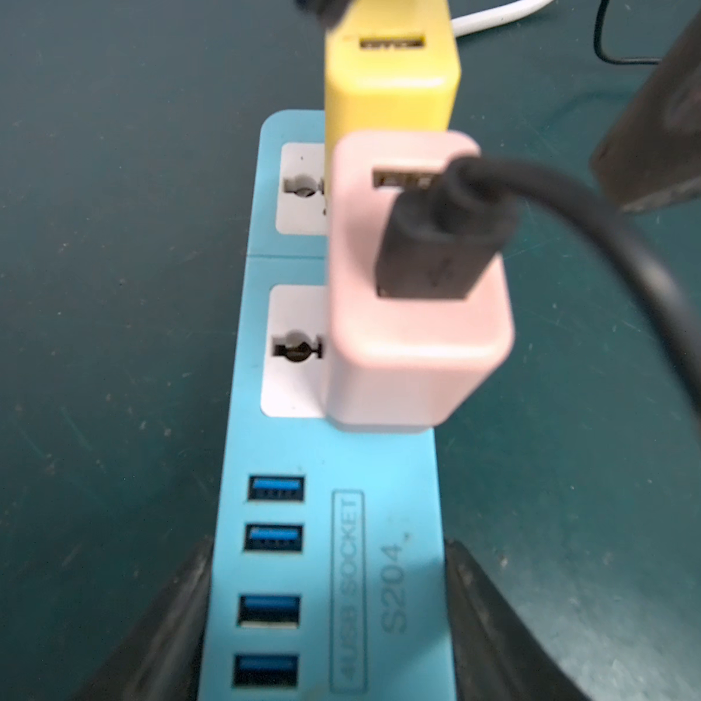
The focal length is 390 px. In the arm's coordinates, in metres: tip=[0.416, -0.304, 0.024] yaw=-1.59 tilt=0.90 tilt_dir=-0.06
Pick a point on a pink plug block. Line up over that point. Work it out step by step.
Pink plug block: at (410, 356)
Spot straight below the gripper: (330, 565)
Gap right in the image ≈ 0.009 m
Gap up in the image ≈ 0.029 m
Image right, in the arm's axes = (cos(yaw), sin(yaw)) = (cos(-1.59), sin(-1.59)) = (-0.019, -1.000)
Image up, in the arm's axes = (-sin(yaw), cos(yaw)) = (1.000, -0.019)
Move = gap right × image right + gap up × image up = 0.009 × (-0.019, -1.000) + 0.029 × (1.000, -0.019) = (0.029, -0.010) m
New position = tip + move = (0.416, -0.304) + (0.029, -0.010) = (0.445, -0.314) m
Distance to move = √(0.029² + (-0.010)²) = 0.031 m
Lined up to begin with (within 0.02 m)? 0.031 ≥ 0.02, so no
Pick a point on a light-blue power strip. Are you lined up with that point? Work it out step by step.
Light-blue power strip: at (363, 644)
Spot straight below the gripper: (330, 565)
Gap right in the image ≈ 0.006 m
Gap up in the image ≈ -0.012 m
Image right, in the arm's axes = (cos(yaw), sin(yaw)) = (cos(-1.59), sin(-1.59)) = (-0.019, -1.000)
Image up, in the arm's axes = (-sin(yaw), cos(yaw)) = (1.000, -0.019)
Move = gap right × image right + gap up × image up = 0.006 × (-0.019, -1.000) + (-0.012) × (1.000, -0.019) = (-0.012, -0.006) m
New position = tip + move = (0.416, -0.304) + (-0.012, -0.006) = (0.404, -0.310) m
Distance to move = √((-0.012)² + (-0.006)²) = 0.013 m
Lined up (within 0.02 m)? 0.013 < 0.02, so yes
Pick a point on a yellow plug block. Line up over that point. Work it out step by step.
Yellow plug block: at (391, 79)
Spot straight below the gripper: (330, 565)
Gap right in the image ≈ 0.009 m
Gap up in the image ≈ 0.076 m
Image right, in the arm's axes = (cos(yaw), sin(yaw)) = (cos(-1.59), sin(-1.59)) = (-0.019, -1.000)
Image up, in the arm's axes = (-sin(yaw), cos(yaw)) = (1.000, -0.019)
Move = gap right × image right + gap up × image up = 0.009 × (-0.019, -1.000) + 0.076 × (1.000, -0.019) = (0.076, -0.010) m
New position = tip + move = (0.416, -0.304) + (0.076, -0.010) = (0.492, -0.314) m
Distance to move = √(0.076² + (-0.010)²) = 0.077 m
Lined up to begin with (within 0.02 m)? 0.077 ≥ 0.02, so no
